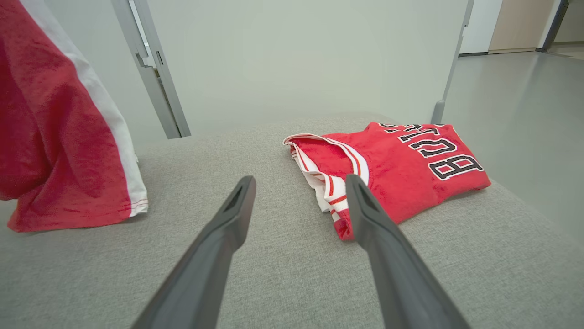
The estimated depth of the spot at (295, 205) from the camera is 26 centimeters.
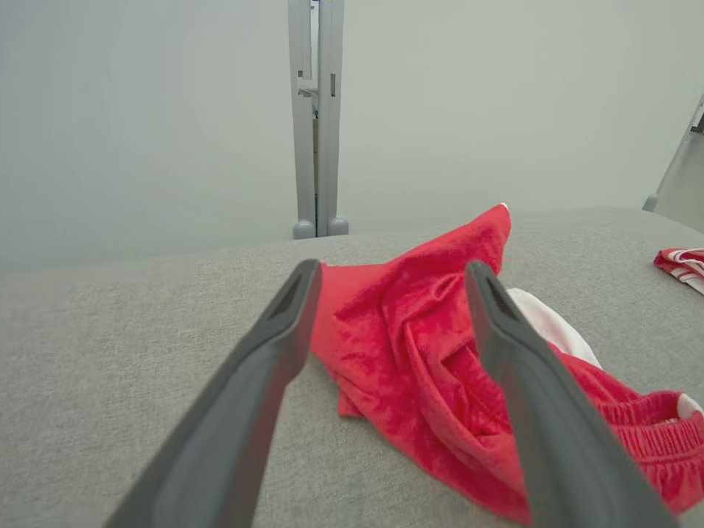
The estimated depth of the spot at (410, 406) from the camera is 20 centimeters.
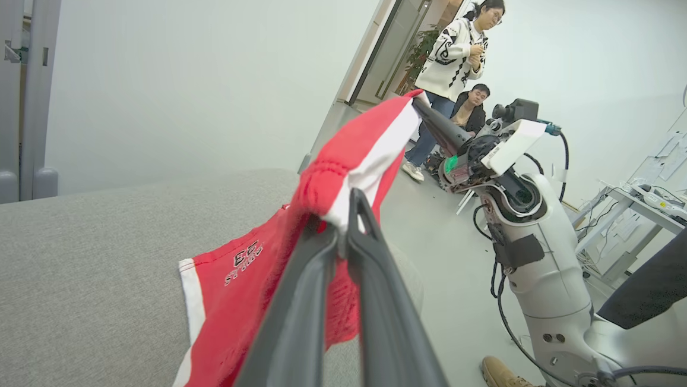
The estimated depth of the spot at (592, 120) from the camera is 304 centimeters.
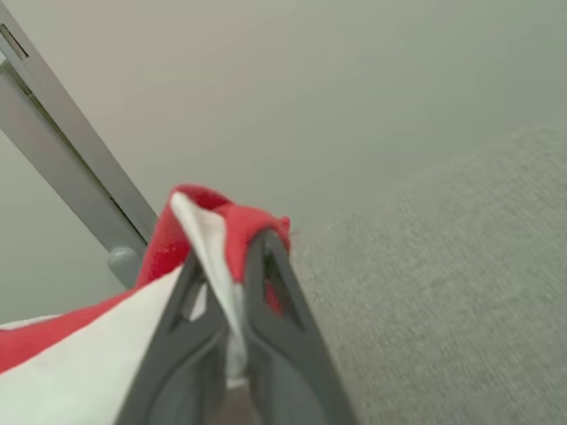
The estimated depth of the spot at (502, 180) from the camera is 29 centimeters.
